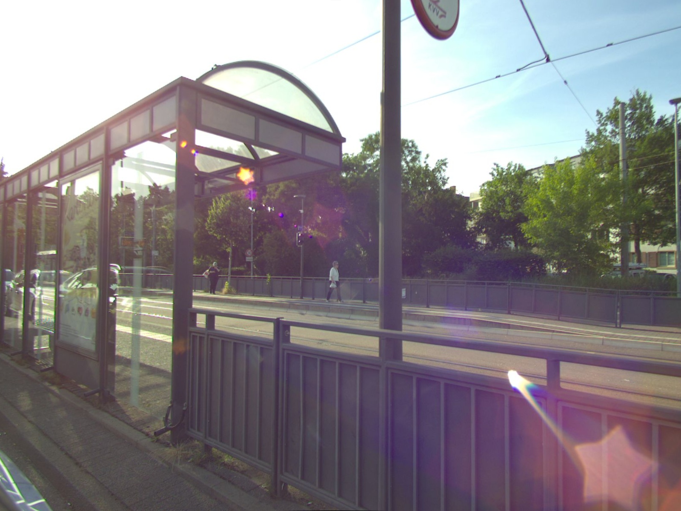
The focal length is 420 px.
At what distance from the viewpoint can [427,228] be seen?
3153 centimetres

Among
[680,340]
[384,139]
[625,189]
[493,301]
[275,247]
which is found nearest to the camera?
[384,139]

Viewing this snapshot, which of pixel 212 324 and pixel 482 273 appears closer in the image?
pixel 212 324

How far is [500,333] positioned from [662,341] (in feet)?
10.3

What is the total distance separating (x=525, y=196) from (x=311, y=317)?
21802mm

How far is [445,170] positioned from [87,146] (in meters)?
41.0

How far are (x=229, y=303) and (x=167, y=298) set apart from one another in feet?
17.4

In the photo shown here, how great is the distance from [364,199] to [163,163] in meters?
26.4

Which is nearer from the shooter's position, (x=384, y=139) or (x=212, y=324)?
(x=384, y=139)

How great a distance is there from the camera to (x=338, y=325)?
12207 mm

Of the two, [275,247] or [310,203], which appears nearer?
[310,203]

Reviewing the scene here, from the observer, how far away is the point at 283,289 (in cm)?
2003

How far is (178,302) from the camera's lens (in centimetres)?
2061

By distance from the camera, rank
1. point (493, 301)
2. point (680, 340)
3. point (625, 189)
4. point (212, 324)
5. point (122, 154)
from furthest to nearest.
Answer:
point (625, 189), point (493, 301), point (212, 324), point (680, 340), point (122, 154)

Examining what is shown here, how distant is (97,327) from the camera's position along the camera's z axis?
29.1 ft

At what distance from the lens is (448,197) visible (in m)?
33.5

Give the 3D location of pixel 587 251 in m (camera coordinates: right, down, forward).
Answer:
(12.50, -0.19, 21.60)

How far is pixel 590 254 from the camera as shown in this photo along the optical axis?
21.6 meters

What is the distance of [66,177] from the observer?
470cm

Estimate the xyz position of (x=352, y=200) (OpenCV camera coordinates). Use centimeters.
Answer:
(82, -376, 2990)

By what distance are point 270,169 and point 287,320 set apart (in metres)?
8.92

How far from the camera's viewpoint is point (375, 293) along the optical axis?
648 inches

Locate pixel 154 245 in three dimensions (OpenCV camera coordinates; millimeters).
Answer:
(-21481, -1185, 48899)
